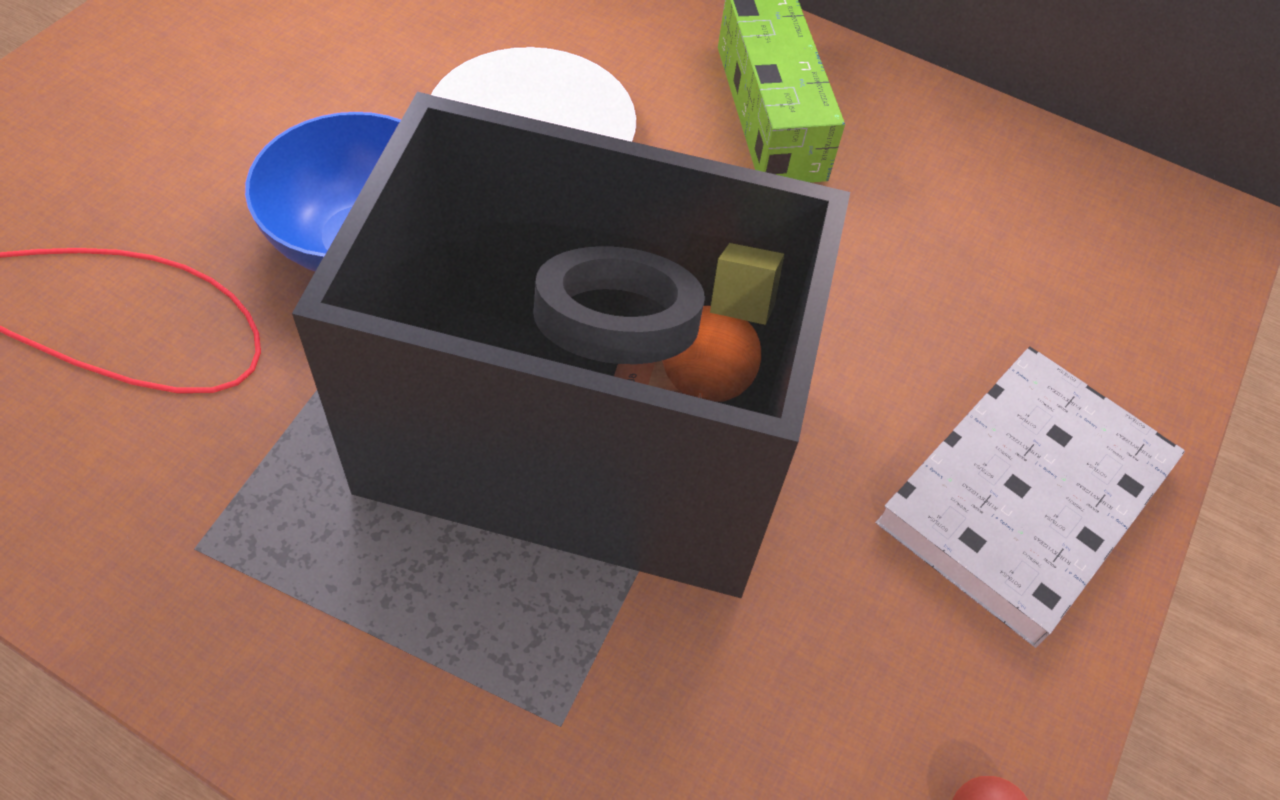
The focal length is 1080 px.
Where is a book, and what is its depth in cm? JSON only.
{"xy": [1030, 494], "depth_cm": 81.6}
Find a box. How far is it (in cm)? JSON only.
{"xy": [780, 89], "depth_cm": 98.4}
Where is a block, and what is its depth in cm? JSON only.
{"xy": [746, 283], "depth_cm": 71.4}
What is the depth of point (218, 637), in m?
0.74
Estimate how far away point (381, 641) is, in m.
0.75
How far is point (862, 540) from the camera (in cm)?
81.7
